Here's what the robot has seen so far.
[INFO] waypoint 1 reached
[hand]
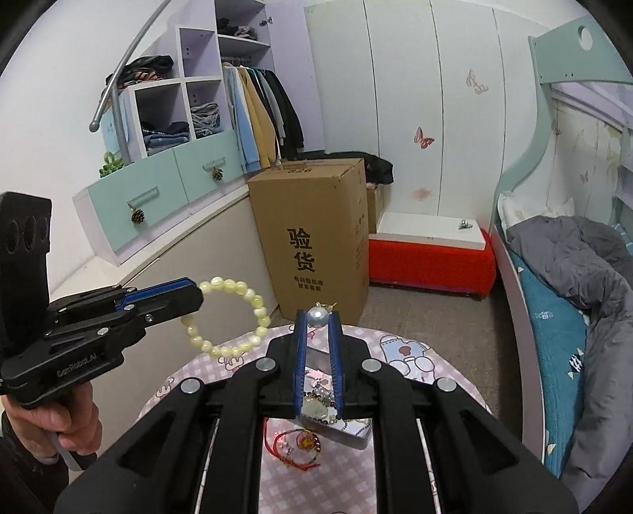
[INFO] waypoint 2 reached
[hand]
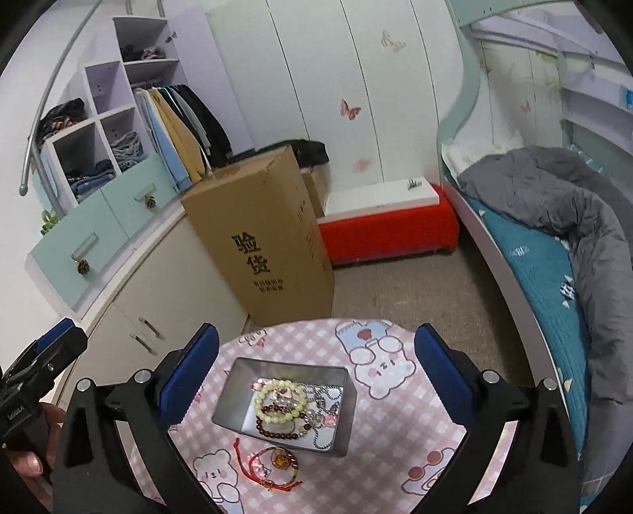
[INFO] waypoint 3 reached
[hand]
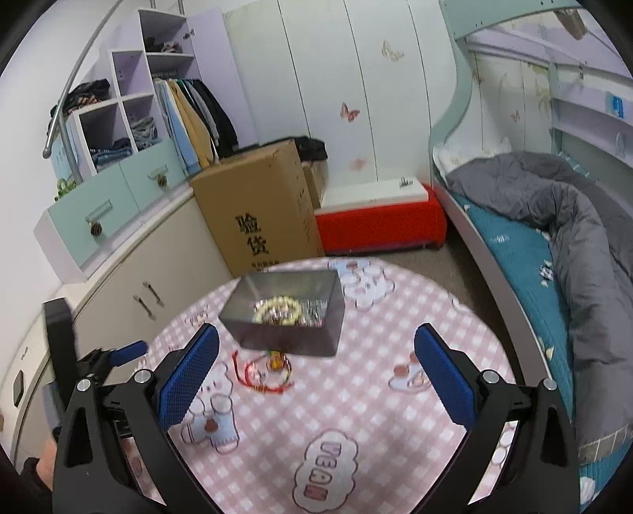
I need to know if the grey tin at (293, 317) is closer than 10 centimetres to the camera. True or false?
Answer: false
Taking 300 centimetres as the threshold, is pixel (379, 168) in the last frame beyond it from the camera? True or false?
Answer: false
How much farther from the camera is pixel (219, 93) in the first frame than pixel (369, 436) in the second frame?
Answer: 68 centimetres
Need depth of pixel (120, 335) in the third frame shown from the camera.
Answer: ~57 centimetres
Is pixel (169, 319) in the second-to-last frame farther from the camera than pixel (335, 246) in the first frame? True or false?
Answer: false
